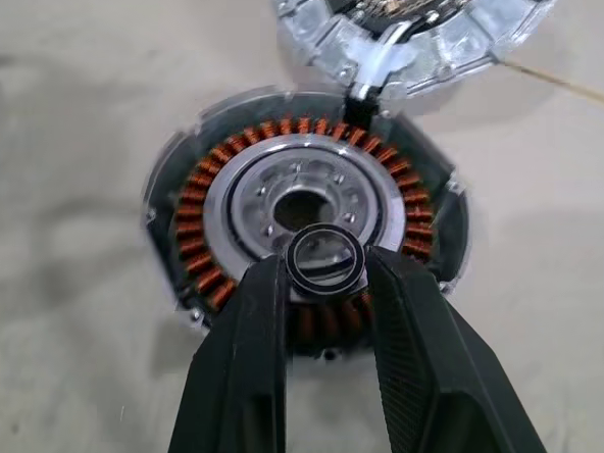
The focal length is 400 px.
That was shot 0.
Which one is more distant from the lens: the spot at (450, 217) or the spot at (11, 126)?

the spot at (11, 126)

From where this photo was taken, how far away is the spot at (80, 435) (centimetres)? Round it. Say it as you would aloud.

eleven centimetres

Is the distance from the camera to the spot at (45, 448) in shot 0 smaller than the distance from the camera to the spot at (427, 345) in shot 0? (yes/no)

no

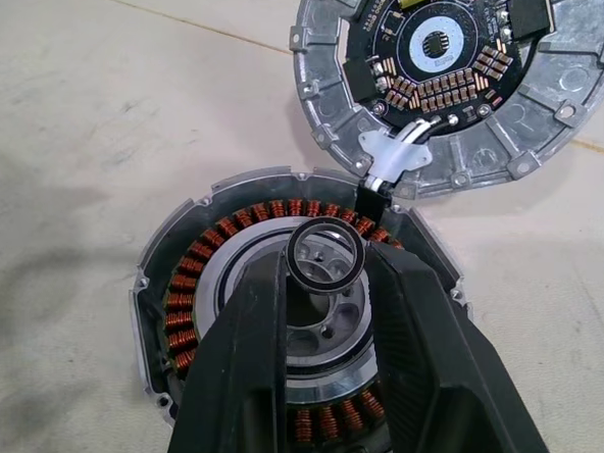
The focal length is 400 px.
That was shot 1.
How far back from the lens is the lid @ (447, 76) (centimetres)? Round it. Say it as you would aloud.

twelve centimetres

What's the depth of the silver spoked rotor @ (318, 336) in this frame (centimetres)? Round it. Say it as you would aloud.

ten centimetres

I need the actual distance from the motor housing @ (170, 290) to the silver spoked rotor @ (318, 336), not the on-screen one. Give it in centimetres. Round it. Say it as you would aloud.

four centimetres

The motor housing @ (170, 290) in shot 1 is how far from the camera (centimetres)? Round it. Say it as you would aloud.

eleven centimetres

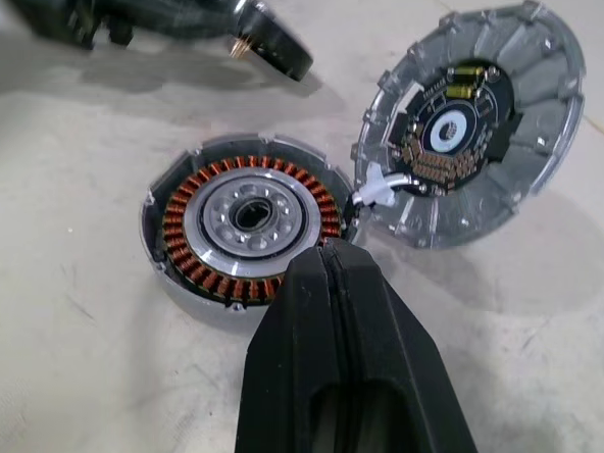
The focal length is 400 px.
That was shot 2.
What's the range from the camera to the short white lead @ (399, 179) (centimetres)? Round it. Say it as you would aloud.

fifteen centimetres

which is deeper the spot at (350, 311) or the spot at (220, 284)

the spot at (220, 284)

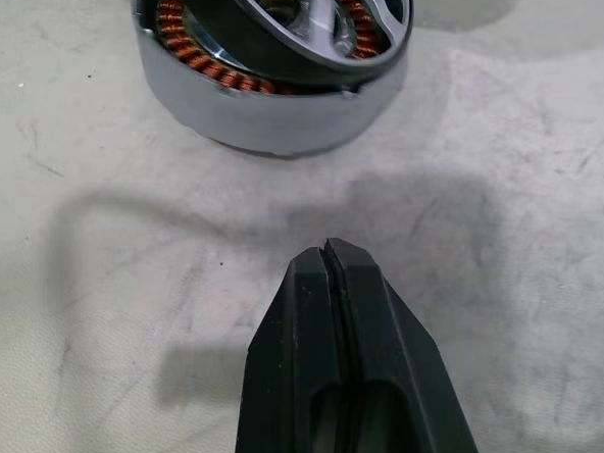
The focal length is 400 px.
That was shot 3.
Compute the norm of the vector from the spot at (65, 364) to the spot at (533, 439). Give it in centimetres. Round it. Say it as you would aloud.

thirteen centimetres

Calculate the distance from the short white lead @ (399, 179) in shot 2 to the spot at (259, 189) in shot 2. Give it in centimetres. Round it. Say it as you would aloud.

five centimetres

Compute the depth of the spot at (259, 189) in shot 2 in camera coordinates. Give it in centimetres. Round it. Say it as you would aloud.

sixteen centimetres

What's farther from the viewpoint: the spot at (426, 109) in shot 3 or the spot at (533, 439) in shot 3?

the spot at (426, 109) in shot 3

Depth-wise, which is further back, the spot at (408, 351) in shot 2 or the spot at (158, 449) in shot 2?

the spot at (158, 449) in shot 2

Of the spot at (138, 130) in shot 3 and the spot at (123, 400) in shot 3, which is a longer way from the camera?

the spot at (138, 130) in shot 3

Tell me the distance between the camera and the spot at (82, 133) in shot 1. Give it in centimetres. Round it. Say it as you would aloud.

nineteen centimetres

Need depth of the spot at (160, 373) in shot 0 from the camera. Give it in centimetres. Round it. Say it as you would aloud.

twelve centimetres

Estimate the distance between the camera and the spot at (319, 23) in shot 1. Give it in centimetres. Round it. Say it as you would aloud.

thirteen centimetres

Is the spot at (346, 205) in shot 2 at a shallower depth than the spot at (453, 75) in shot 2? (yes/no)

no

